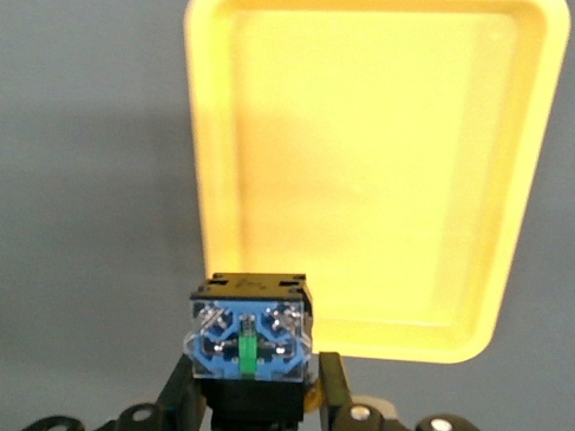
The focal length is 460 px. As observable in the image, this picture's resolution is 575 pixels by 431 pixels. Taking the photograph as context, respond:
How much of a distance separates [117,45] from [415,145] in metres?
0.259

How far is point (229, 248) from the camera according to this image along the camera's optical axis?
424 millimetres

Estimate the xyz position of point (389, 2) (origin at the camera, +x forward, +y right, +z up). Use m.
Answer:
(0.325, 0.072, 0.151)

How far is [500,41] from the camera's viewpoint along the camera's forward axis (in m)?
0.341

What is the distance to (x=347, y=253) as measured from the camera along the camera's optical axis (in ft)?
1.415

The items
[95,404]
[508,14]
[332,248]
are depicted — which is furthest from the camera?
[95,404]

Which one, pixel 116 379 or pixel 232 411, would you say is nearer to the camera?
pixel 232 411

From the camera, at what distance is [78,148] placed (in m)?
0.417

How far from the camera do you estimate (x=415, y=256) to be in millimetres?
426

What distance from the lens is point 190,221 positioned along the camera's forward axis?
17.20 inches

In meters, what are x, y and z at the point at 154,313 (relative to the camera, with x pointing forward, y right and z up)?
(0.490, -0.144, -0.106)

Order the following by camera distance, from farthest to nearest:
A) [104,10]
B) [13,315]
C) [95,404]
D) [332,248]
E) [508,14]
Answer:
[95,404] > [13,315] > [332,248] > [104,10] > [508,14]

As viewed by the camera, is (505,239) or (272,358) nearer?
(272,358)

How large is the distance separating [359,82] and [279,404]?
28.8 cm

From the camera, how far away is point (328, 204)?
0.412 meters

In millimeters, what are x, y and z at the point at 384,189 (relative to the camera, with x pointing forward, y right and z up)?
(400, 84, 23)

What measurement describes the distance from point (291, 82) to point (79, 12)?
18.0 cm

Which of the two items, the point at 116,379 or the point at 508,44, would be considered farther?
the point at 116,379

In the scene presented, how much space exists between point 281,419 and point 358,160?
0.286 meters

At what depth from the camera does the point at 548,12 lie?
30.7 cm

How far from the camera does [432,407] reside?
0.505 meters

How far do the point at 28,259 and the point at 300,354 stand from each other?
0.444 metres

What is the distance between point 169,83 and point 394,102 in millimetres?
187
